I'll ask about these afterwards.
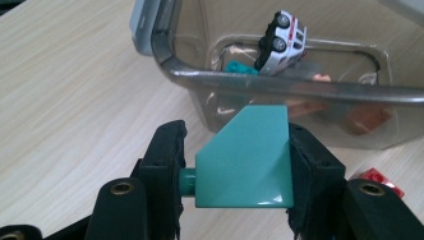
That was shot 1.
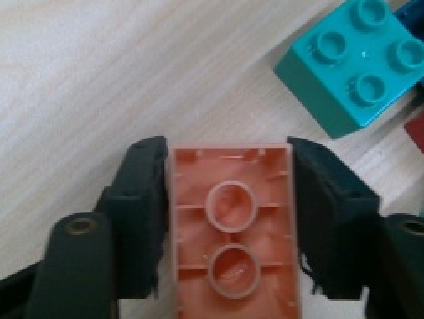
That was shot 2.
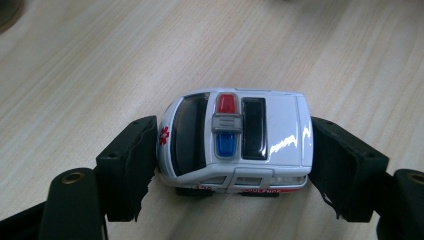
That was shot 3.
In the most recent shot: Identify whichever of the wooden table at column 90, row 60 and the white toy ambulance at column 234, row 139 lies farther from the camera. Of the wooden table at column 90, row 60 and the white toy ambulance at column 234, row 139, the camera is farther from the wooden table.
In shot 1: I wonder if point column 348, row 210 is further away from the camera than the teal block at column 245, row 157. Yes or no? No
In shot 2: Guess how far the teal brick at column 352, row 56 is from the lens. The teal brick at column 352, row 56 lies at roughly 4.2 inches from the camera.
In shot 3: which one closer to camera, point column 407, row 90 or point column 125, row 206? Weighing point column 407, row 90 against point column 125, row 206 for camera distance, the nearer is point column 125, row 206.
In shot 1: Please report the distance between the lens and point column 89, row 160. In camera coordinates, point column 89, row 160 has a depth of 10.8 inches.
